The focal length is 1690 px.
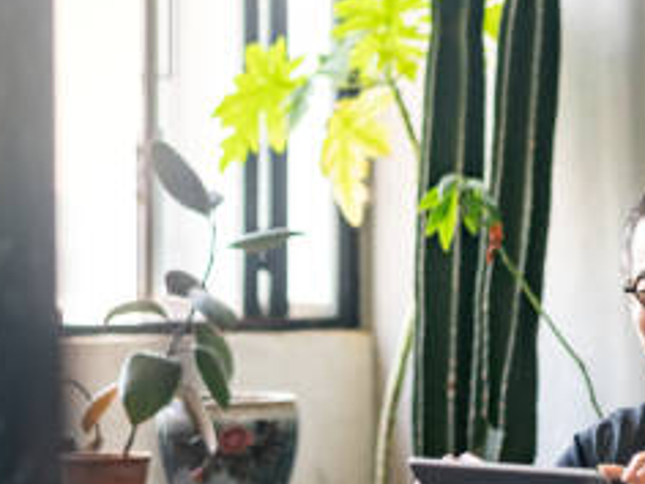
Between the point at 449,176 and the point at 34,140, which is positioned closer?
the point at 34,140

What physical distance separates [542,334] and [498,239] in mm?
301

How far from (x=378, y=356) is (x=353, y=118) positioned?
0.52 meters

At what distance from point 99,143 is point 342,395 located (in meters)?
2.59

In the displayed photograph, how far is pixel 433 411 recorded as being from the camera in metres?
2.41

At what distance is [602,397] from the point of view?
8.16ft

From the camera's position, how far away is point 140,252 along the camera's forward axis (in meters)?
2.69

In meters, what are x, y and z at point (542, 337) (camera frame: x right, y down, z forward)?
(0.34, 0.15, 2.58)

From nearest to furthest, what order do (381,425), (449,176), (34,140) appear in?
(34,140)
(449,176)
(381,425)

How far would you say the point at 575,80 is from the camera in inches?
100

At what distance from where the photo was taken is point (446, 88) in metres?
2.41

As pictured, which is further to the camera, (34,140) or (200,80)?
(200,80)

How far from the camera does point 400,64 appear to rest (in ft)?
8.49

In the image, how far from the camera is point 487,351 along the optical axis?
236 cm

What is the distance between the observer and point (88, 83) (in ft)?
1.23

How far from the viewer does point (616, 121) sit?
2469 millimetres

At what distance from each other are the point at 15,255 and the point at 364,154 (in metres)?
2.52

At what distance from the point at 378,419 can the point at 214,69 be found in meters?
0.72

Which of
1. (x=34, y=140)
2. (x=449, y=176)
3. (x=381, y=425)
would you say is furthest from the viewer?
(x=381, y=425)

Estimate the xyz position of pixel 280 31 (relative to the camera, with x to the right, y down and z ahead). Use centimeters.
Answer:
(-7, -36, 295)

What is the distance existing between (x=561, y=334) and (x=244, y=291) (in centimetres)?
69

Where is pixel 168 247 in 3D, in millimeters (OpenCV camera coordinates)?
(-237, 9, 2655)

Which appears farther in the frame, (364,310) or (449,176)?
(364,310)
